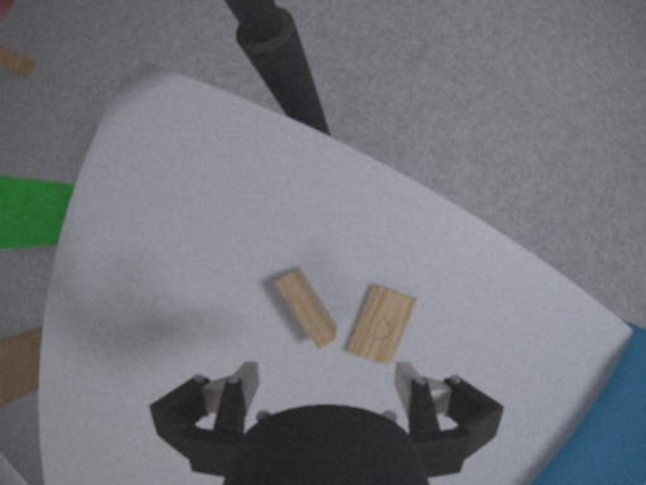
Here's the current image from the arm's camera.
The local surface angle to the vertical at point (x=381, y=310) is 90 degrees.
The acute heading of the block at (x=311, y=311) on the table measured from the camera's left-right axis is 58 degrees.
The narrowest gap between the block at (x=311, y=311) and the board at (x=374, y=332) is 2 centimetres.
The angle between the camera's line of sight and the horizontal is 83 degrees.
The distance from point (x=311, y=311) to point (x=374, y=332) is 10 centimetres.
